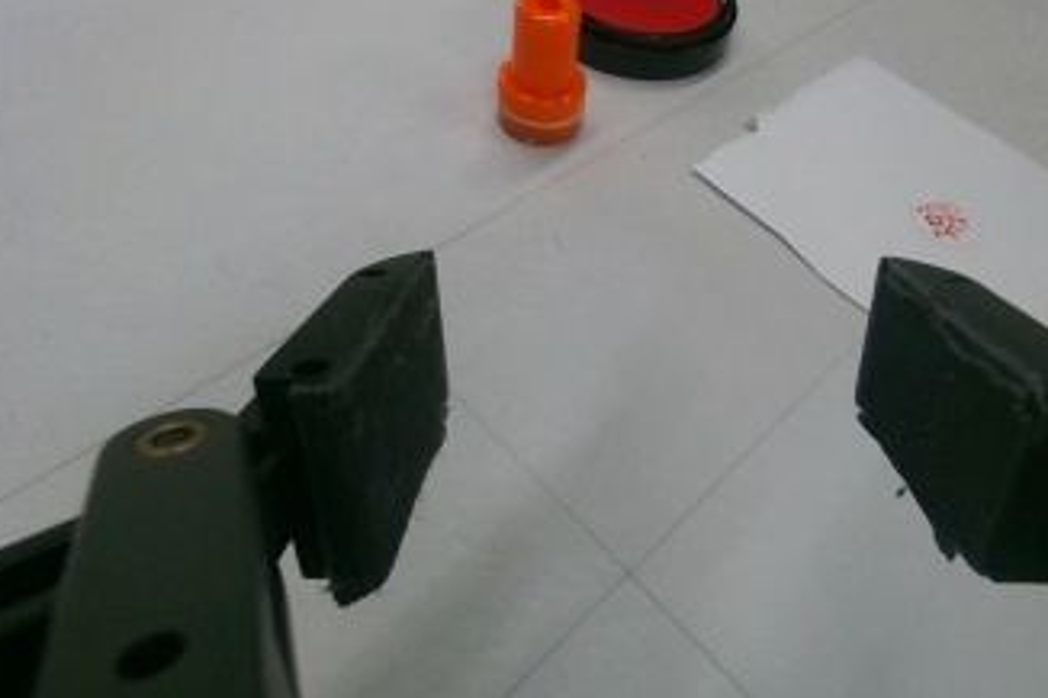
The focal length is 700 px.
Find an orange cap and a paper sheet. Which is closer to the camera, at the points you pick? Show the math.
Orange cap: pixel (544, 85), depth ≈ 19.2 cm
Paper sheet: pixel (866, 172), depth ≈ 21.7 cm
Depths: 19.2 < 21.7
Answer: orange cap
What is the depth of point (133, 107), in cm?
18.5
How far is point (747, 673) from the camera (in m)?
0.130
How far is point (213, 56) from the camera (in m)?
0.201
